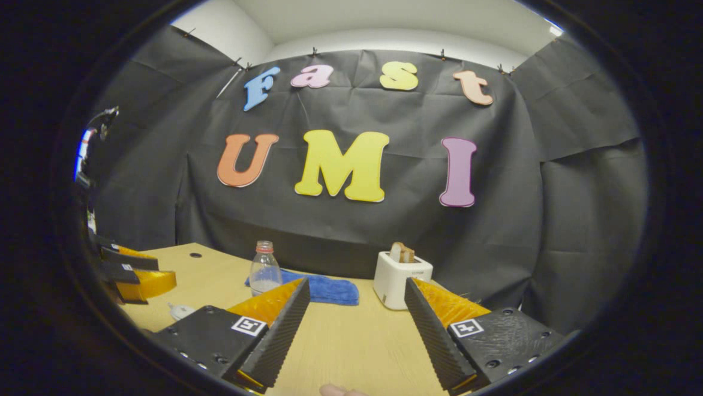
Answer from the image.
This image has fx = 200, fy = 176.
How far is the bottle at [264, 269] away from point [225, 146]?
91.8 centimeters
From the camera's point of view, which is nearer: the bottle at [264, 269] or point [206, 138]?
The bottle at [264, 269]
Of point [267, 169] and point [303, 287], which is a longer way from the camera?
Point [267, 169]
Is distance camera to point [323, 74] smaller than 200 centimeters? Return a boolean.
True
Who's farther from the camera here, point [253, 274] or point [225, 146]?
Point [225, 146]
